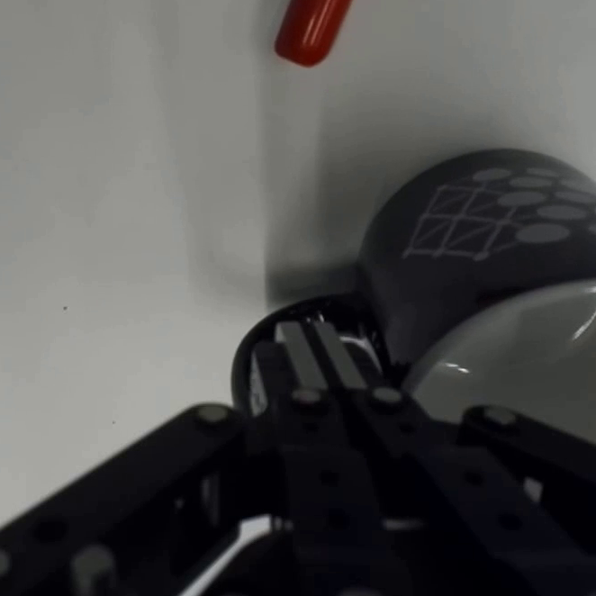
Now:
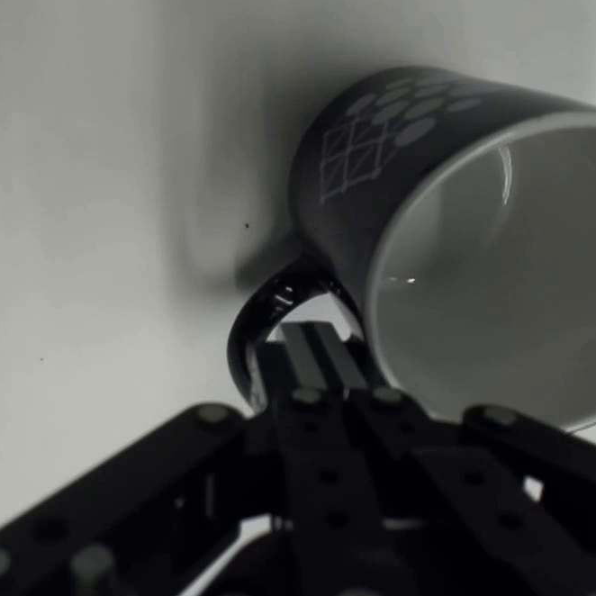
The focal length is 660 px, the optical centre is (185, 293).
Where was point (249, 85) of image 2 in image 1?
[322, 191]
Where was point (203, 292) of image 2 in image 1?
hidden
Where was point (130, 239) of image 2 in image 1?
[197, 325]
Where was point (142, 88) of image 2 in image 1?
[215, 189]
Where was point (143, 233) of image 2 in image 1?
[210, 320]
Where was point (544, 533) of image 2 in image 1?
on the gripper
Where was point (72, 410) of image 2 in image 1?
hidden
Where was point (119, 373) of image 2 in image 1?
hidden
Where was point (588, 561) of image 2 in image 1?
on the gripper
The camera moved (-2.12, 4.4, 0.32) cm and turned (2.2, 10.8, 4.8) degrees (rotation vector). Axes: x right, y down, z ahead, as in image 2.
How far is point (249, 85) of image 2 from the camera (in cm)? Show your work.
In image 1: (322, 191)
Lens distortion: small
Corrected for the turn = (322, 191) rotated by (-2.2, -10.8, -4.8) degrees = (188, 213)
Disparity in y = 213 - 85 = 128 px
Pixels from centre = 213 - 293 = -80 px
Depth = (focal length · move down - pixels from centre · move ahead) / disparity = (660 · 4.4 - (-80) · 0.32) / 128 = (2904 - (-25.6)) / 128 = 2929.6 / 128 = 22.9 cm
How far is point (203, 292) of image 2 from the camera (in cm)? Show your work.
In image 1: hidden, so can't triangulate
Depth by eye ≈ 25.9 cm
